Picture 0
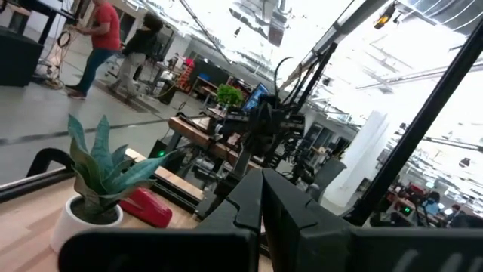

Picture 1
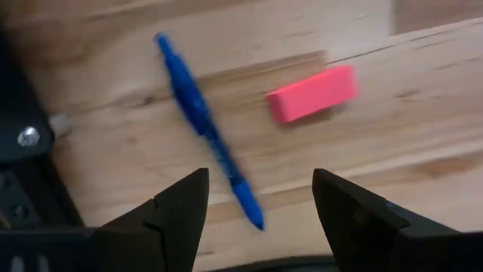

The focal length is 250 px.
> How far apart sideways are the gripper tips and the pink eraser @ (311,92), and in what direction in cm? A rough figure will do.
right 3
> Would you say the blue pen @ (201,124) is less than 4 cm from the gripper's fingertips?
no
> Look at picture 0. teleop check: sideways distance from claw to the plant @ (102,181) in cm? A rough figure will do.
left 25
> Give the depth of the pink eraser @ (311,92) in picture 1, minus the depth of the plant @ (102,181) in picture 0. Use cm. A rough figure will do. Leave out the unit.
-25
